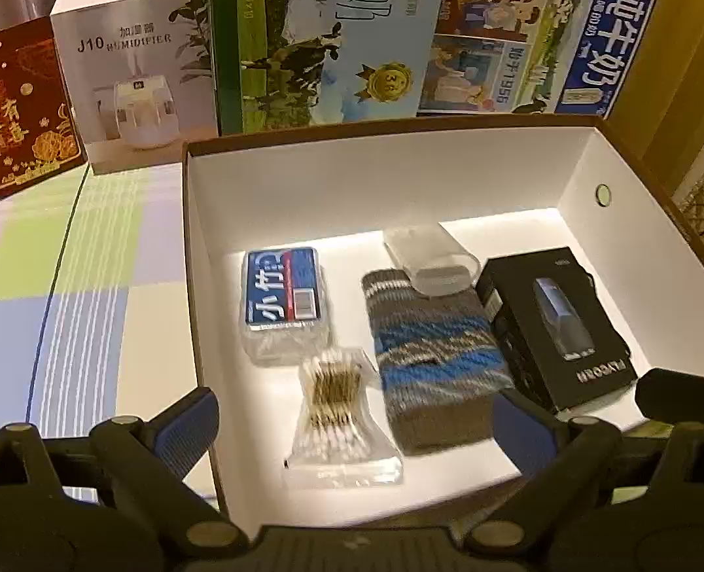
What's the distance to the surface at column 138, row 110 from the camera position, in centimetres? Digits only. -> 39
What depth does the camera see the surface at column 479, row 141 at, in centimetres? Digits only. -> 36
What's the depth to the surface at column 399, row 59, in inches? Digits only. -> 16
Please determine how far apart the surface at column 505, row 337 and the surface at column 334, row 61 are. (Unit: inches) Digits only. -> 11
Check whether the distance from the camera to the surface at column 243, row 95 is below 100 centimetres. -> yes
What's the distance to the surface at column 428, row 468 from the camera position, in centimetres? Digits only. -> 29
